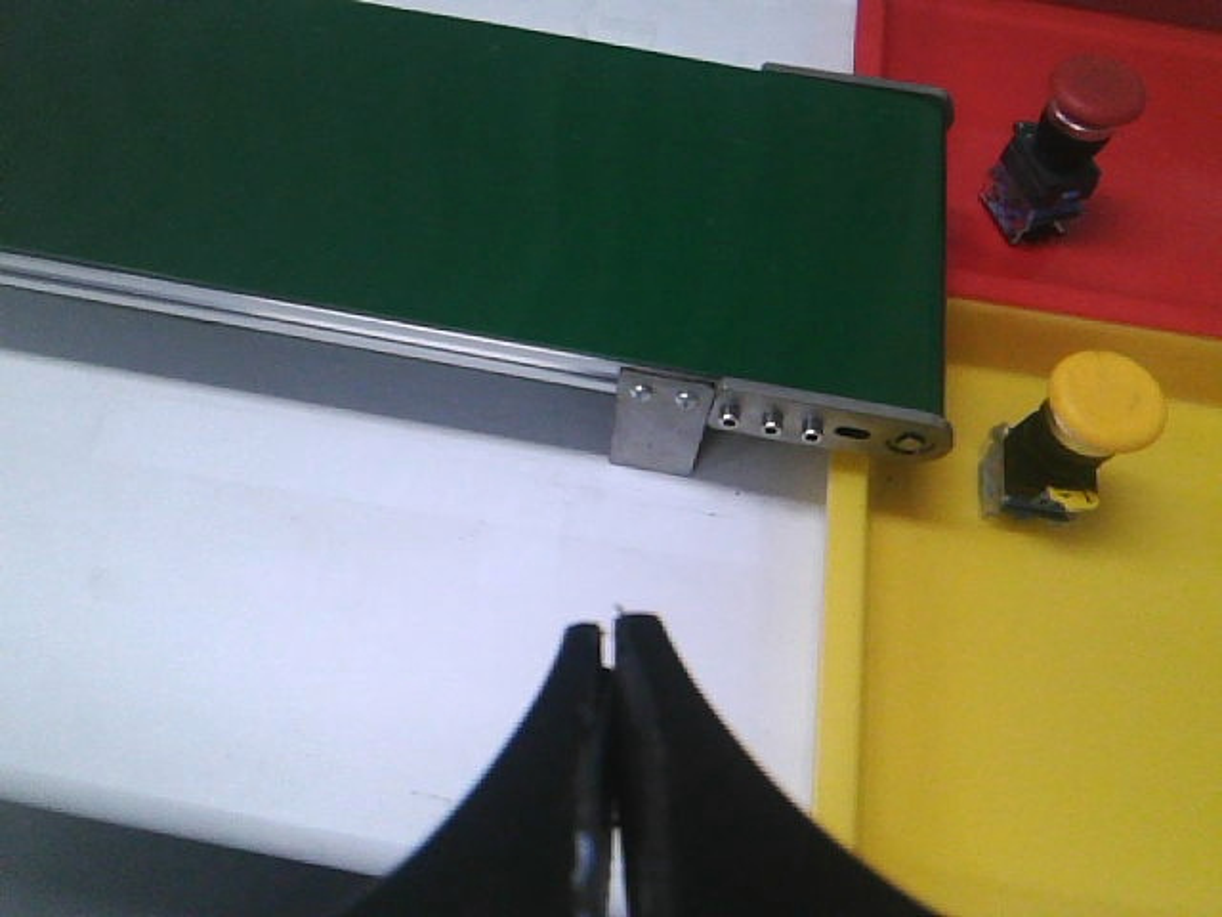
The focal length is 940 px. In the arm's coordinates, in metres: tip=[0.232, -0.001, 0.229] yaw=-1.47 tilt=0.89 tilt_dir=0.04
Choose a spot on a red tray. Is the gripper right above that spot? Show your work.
Red tray: at (1138, 262)
Where the gripper would land: (588, 877)
Gap right in the picture: about 0.255 m
Gap up in the picture: about 0.253 m
Picture right, in the arm's axes = (cos(yaw), sin(yaw)) = (cos(-1.47), sin(-1.47)) = (0.101, -0.995)
Picture up, in the arm's axes = (-sin(yaw), cos(yaw)) = (0.995, 0.101)
Move = gap right * picture right + gap up * picture up = 0.255 * (0.101, -0.995) + 0.253 * (0.995, 0.101) = (0.277, -0.228) m
Goal = tip + move = (0.232, -0.001) + (0.277, -0.228) = (0.509, -0.229) m
Distance to move = sqrt(0.277^2 + (-0.228)^2) = 0.359 m
Lined up (within 0.02 m)? 0.359 >= 0.02, so no
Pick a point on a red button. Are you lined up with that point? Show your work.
Red button: at (1096, 90)
Where the gripper would land: (588, 877)
Gap right in the picture: about 0.202 m
Gap up in the picture: about 0.273 m
Picture right, in the arm's axes = (cos(yaw), sin(yaw)) = (cos(-1.47), sin(-1.47)) = (0.101, -0.995)
Picture up, in the arm's axes = (-sin(yaw), cos(yaw)) = (0.995, 0.101)
Move = gap right * picture right + gap up * picture up = 0.202 * (0.101, -0.995) + 0.273 * (0.995, 0.101) = (0.292, -0.173) m
Goal = tip + move = (0.232, -0.001) + (0.292, -0.173) = (0.524, -0.174) m
Distance to move = sqrt(0.292^2 + (-0.173)^2) = 0.339 m
Lined up (within 0.02 m)? 0.339 >= 0.02, so no
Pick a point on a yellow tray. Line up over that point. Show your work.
Yellow tray: at (1020, 707)
Where the gripper would land: (588, 877)
Gap right in the picture: about 0.154 m
Gap up in the picture: about 0.053 m
Picture right, in the arm's axes = (cos(yaw), sin(yaw)) = (cos(-1.47), sin(-1.47)) = (0.101, -0.995)
Picture up, in the arm's axes = (-sin(yaw), cos(yaw)) = (0.995, 0.101)
Move = gap right * picture right + gap up * picture up = 0.154 * (0.101, -0.995) + 0.053 * (0.995, 0.101) = (0.068, -0.148) m
Goal = tip + move = (0.232, -0.001) + (0.068, -0.148) = (0.300, -0.149) m
Distance to move = sqrt(0.068^2 + (-0.148)^2) = 0.163 m
Lined up to begin with (within 0.02 m)? 0.163 >= 0.02, so no
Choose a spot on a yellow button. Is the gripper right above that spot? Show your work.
Yellow button: at (1110, 405)
Where the gripper would land: (588, 877)
Gap right in the picture: about 0.171 m
Gap up in the picture: about 0.131 m
Picture right, in the arm's axes = (cos(yaw), sin(yaw)) = (cos(-1.47), sin(-1.47)) = (0.101, -0.995)
Picture up, in the arm's axes = (-sin(yaw), cos(yaw)) = (0.995, 0.101)
Move = gap right * picture right + gap up * picture up = 0.171 * (0.101, -0.995) + 0.131 * (0.995, 0.101) = (0.148, -0.157) m
Goal = tip + move = (0.232, -0.001) + (0.148, -0.157) = (0.380, -0.158) m
Distance to move = sqrt(0.148^2 + (-0.157)^2) = 0.216 m
Lined up (within 0.02 m)? 0.216 >= 0.02, so no
